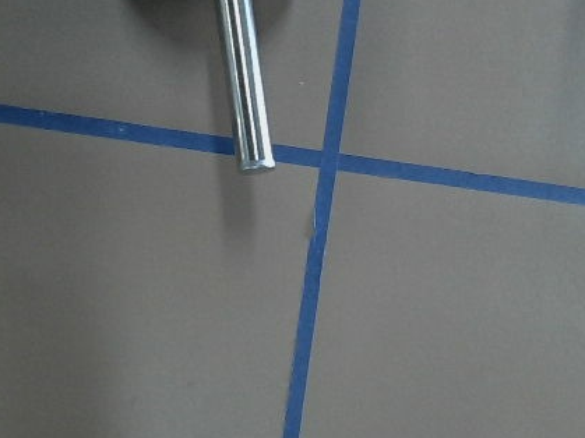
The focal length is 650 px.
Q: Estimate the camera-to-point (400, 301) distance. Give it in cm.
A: around 38.4 cm
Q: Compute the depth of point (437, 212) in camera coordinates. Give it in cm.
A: around 38.7 cm
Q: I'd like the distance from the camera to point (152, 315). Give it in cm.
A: around 36.2 cm
